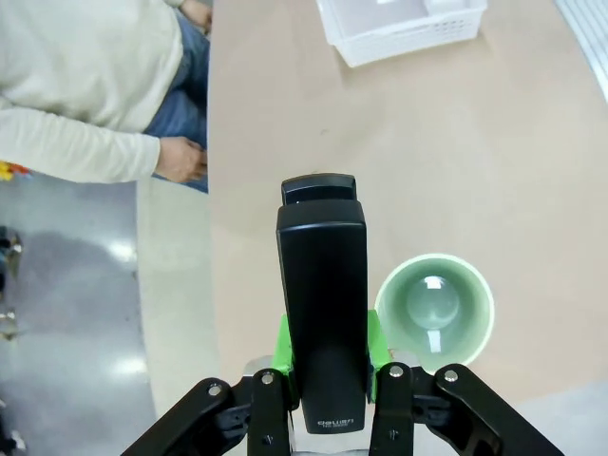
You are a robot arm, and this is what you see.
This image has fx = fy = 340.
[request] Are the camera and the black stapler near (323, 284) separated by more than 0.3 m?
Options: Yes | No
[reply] No
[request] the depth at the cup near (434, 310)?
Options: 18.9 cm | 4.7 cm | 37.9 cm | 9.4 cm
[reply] 37.9 cm
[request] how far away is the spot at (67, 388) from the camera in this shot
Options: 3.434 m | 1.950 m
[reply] 1.950 m
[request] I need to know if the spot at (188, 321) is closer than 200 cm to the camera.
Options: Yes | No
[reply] Yes
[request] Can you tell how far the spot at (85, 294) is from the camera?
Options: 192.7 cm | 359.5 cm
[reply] 192.7 cm
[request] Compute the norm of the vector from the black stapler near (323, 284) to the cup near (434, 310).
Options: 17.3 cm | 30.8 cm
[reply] 30.8 cm
